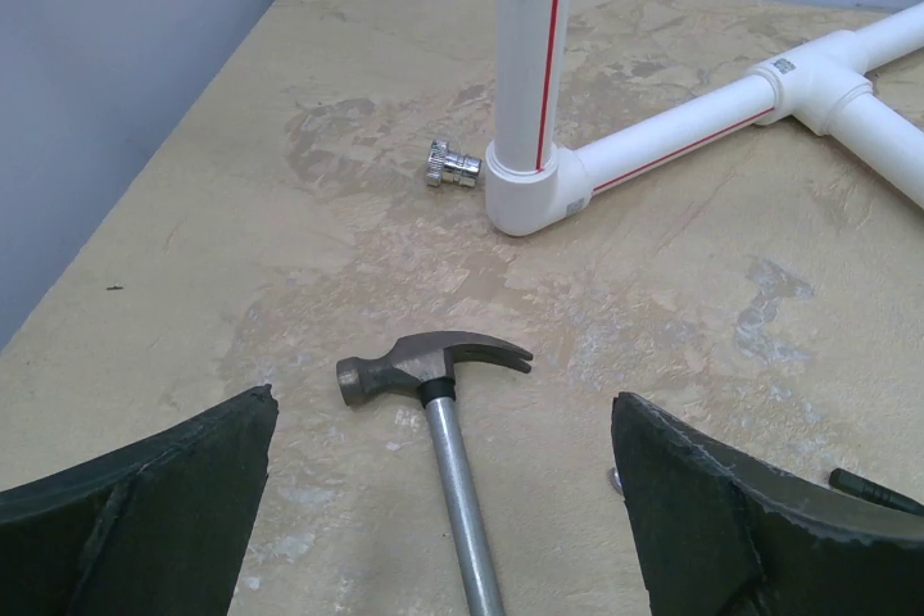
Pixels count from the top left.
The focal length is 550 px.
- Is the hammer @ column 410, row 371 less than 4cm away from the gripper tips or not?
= no
